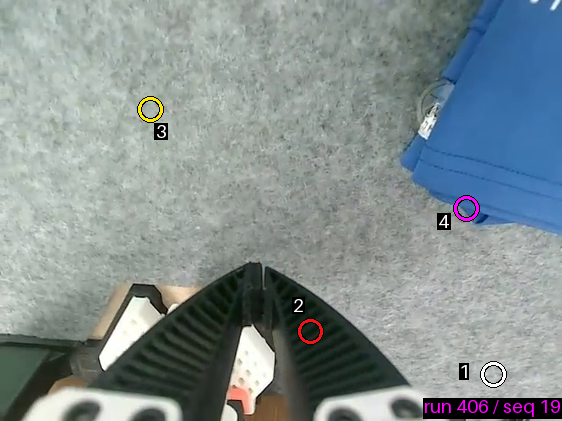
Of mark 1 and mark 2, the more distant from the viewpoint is mark 1.
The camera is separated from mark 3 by 0.185 m.
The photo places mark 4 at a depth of 0.187 m.
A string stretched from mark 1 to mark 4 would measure 0.140 m.
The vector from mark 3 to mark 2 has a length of 0.135 m.
